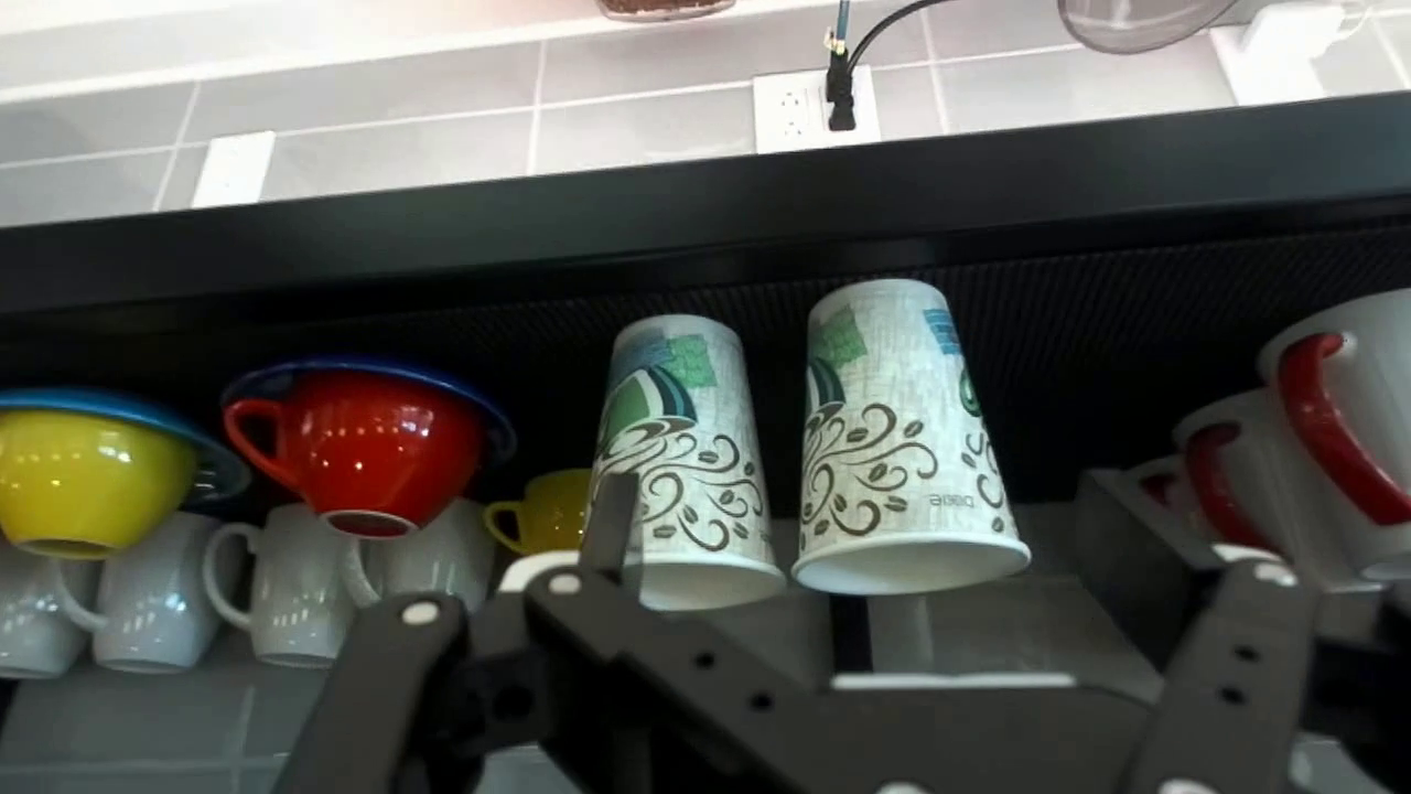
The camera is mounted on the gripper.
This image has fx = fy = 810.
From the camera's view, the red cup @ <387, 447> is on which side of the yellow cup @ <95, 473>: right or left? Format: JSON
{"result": "right"}
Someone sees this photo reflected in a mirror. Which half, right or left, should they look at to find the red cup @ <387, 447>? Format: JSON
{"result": "right"}
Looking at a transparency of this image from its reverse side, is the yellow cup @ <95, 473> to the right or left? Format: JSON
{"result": "right"}
